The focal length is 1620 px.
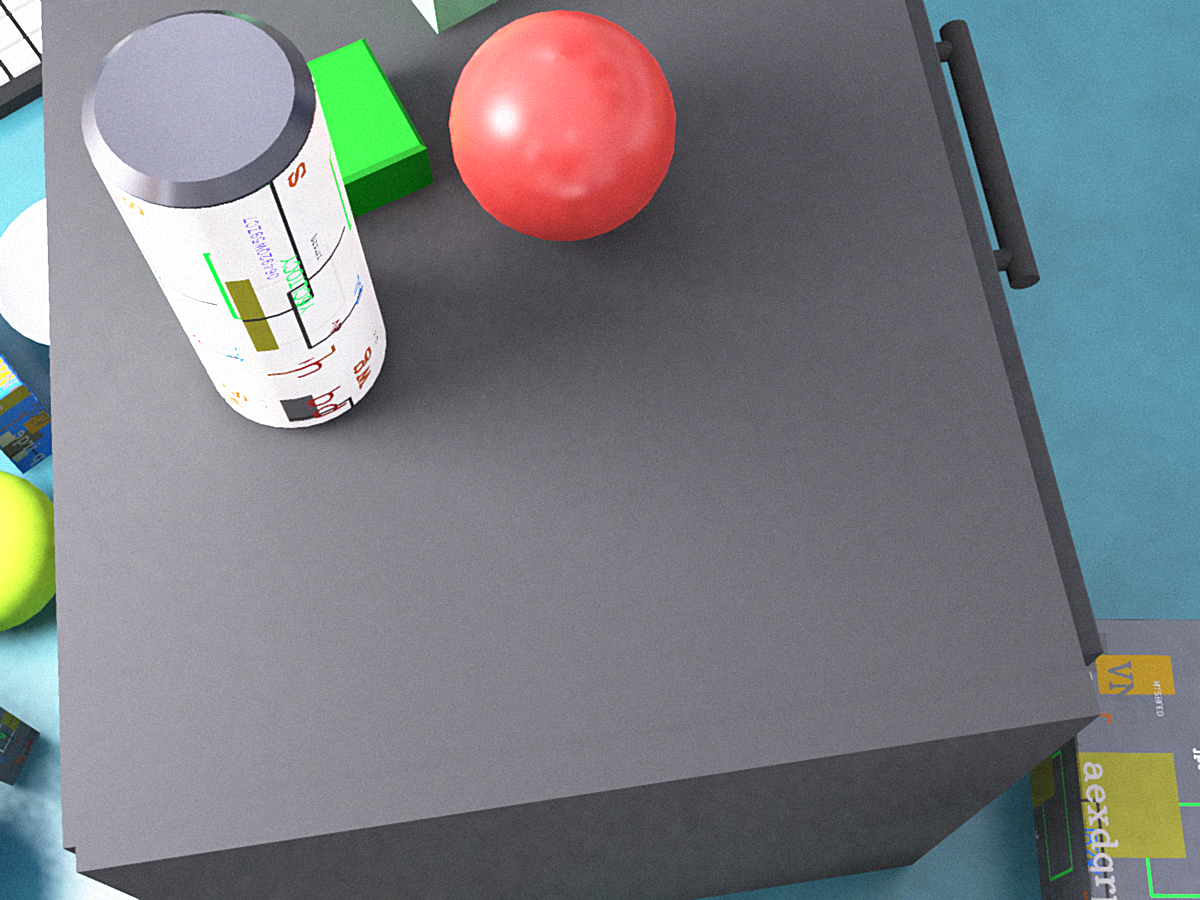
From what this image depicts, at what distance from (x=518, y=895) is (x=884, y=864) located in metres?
0.180

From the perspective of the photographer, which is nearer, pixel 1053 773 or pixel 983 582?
pixel 983 582

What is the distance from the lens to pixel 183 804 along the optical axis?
17.19 inches

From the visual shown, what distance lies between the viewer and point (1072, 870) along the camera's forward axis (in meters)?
0.669

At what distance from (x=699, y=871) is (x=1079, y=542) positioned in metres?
0.272

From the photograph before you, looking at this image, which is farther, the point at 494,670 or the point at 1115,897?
the point at 1115,897

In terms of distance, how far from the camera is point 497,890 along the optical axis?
23.25 inches

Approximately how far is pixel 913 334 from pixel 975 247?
49 millimetres

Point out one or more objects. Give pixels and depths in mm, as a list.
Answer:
- can [240,211]: 363 mm

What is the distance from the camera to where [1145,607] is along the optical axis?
767mm

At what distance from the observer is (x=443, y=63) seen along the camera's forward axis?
20.74 inches

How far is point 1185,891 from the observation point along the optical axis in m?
0.642

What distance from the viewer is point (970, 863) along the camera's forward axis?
0.723m

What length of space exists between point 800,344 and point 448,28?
0.160 meters

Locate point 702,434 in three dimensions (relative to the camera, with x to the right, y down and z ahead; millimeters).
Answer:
(30, -5, 477)

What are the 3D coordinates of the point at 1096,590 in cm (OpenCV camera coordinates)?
(23.7, 6.7, 77.1)

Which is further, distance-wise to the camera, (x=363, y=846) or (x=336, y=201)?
(x=363, y=846)

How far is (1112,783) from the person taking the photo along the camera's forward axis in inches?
25.92
